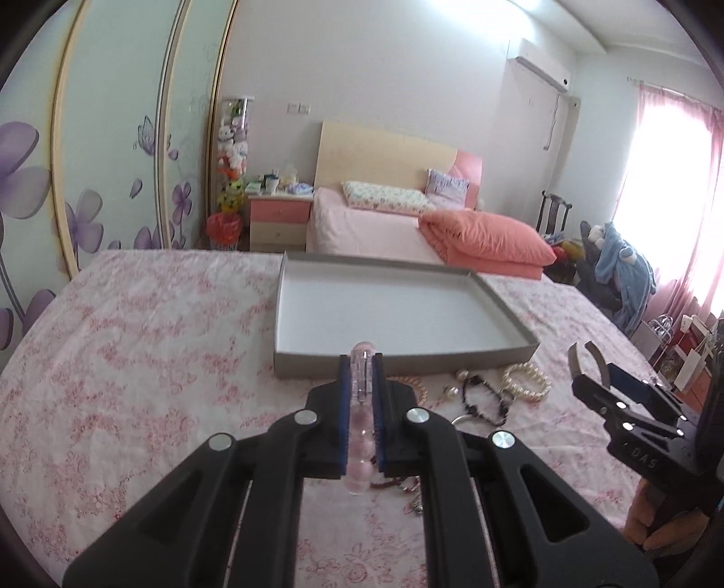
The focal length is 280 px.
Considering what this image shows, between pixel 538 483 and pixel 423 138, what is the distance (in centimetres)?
252.5

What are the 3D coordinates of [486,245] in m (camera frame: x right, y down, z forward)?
(0.610, -0.242, 1.245)

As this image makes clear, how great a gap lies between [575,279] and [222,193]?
9.949 feet

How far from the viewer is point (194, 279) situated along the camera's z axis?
0.36 metres

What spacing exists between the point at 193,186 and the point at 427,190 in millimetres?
1846

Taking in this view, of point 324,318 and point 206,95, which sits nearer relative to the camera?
point 324,318

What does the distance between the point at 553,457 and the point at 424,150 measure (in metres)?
2.37

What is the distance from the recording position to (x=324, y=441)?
0.07m

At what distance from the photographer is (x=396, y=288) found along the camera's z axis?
42.9 centimetres

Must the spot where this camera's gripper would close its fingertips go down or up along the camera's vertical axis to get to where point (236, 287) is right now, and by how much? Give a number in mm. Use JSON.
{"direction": "up", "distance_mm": 45}

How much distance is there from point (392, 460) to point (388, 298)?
0.34 m

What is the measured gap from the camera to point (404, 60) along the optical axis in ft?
5.46

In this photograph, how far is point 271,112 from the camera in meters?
1.74

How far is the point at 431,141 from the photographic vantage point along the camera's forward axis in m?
2.07

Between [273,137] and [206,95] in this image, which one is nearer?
[206,95]

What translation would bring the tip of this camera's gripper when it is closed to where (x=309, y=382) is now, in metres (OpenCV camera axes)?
(-0.050, 0.049, 0.123)

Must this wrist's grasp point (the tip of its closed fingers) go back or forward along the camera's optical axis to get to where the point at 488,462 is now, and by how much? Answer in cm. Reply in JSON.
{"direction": "back", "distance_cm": 7.4}

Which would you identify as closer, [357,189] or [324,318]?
[324,318]

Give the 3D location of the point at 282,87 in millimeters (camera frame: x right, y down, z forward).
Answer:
(-610, -1599, 1639)

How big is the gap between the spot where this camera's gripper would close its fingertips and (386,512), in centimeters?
13.0

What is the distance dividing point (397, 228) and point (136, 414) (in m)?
1.60

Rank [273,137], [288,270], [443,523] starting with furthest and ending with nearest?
[273,137]
[288,270]
[443,523]

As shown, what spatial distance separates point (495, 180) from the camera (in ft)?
7.96

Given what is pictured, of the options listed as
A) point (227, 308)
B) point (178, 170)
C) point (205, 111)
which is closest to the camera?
point (227, 308)

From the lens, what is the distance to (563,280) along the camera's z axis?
2.10m

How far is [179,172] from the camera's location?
1.31 m

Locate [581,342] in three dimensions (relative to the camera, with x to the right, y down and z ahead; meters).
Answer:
(0.417, 0.090, 0.398)
